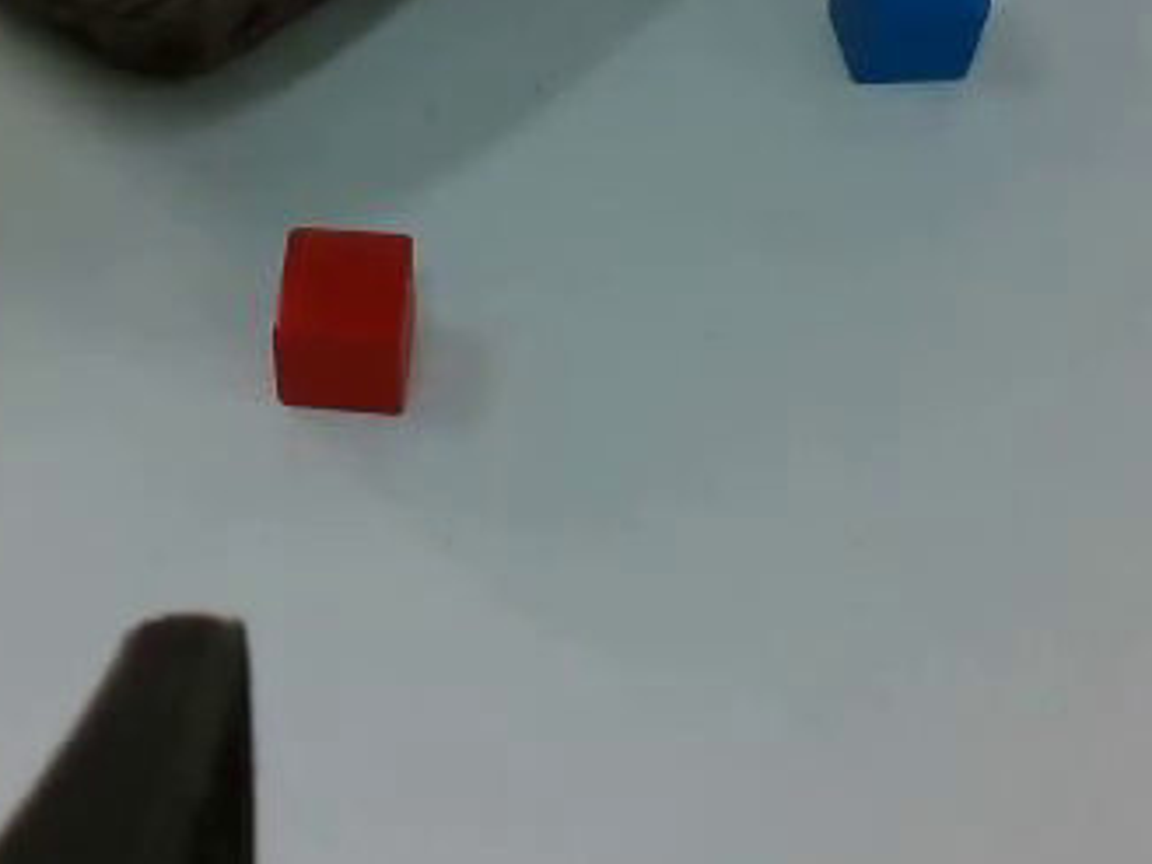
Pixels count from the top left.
After rotating the image 360 degrees, does the small blue block @ (908, 5) appear to the left of the red block @ (341, 316)?
Answer: no
If someone at the camera is told to take the leftmost of the two, which do they pick, the small blue block @ (908, 5) or the red block @ (341, 316)?
Answer: the red block
